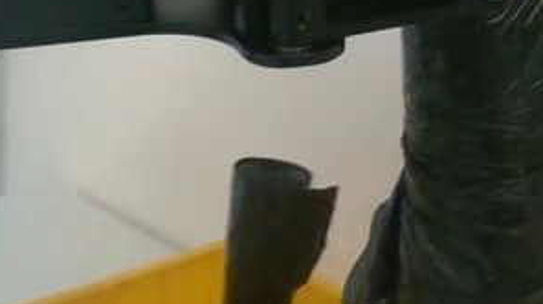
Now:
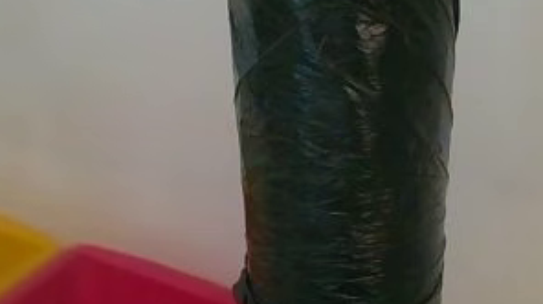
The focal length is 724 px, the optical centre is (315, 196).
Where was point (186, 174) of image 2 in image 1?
hidden
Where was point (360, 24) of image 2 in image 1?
moved
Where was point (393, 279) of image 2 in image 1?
moved
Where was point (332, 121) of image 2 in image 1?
moved
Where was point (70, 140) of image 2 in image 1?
hidden
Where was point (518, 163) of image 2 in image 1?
out of view
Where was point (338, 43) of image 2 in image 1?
moved
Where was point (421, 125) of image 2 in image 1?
on the gripper
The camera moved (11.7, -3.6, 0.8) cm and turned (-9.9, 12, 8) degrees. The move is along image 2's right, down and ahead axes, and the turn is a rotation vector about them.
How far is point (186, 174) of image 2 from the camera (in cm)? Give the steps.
Same point in image 1: hidden, so can't triangulate
Depth by eye ≈ 49.8 cm
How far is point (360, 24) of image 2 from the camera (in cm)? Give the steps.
Same point in image 1: it moved, so can't triangulate
Depth by eye ≈ 11.9 cm
